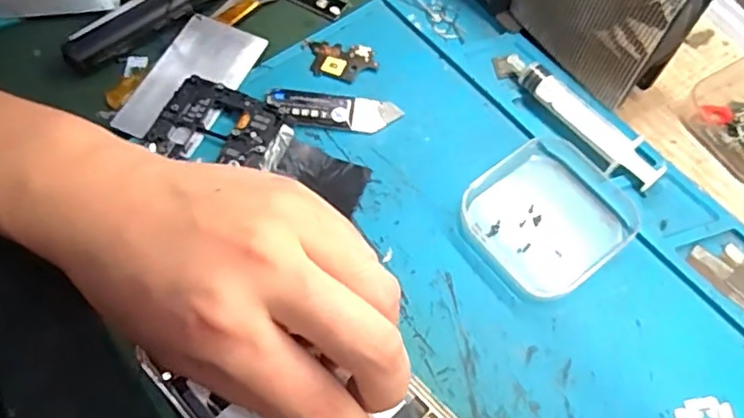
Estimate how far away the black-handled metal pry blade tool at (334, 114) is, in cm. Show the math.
Edges: (265, 96), (403, 115)
True size across the line of sight: about 6.9 cm
Size in the image = sqrt((403 - 265)^2 + (115 - 96)^2) = 139 px
Focal length: about 620 px
Distance from the camera = focal length * true size / size in the image = 620 * 6.9 / 139 = 30.8 cm
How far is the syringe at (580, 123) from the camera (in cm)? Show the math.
Edges: (511, 54), (654, 184)
True size across the line of sight: about 9.3 cm
Size in the image = sqrt((654 - 511)^2 + (184 - 54)^2) = 193 px
Distance from the camera = focal length * true size / size in the image = 620 * 9.3 / 193 = 29.9 cm
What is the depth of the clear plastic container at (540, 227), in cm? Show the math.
Edges: (493, 165), (598, 270)
True size across the line of sight: about 6.7 cm
Size in the image = sqrt((598 - 493)^2 + (270 - 165)^2) = 148 px
Distance from the camera = focal length * true size / size in the image = 620 * 6.7 / 148 = 28.1 cm
